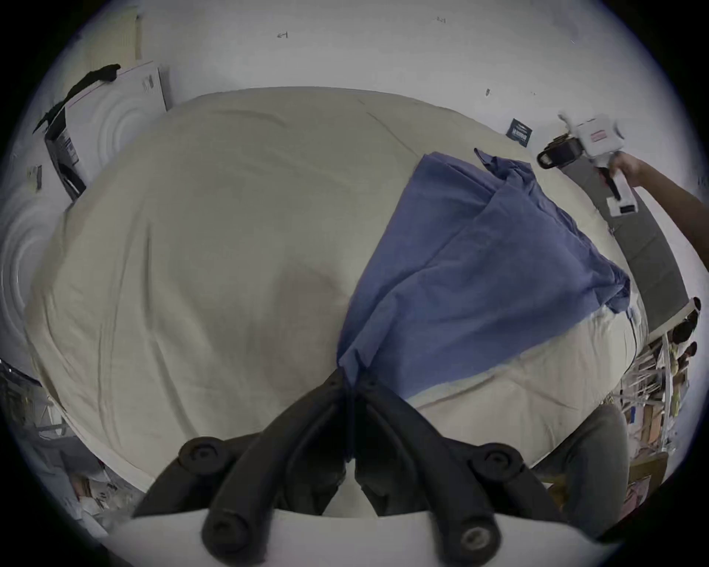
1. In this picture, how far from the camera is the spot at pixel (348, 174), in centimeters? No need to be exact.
22
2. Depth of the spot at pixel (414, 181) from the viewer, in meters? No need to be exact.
0.23
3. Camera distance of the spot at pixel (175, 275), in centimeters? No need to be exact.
14
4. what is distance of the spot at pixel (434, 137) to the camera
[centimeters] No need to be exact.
35
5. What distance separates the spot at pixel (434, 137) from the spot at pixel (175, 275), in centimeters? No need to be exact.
49
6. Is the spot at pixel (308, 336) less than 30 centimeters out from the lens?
Yes
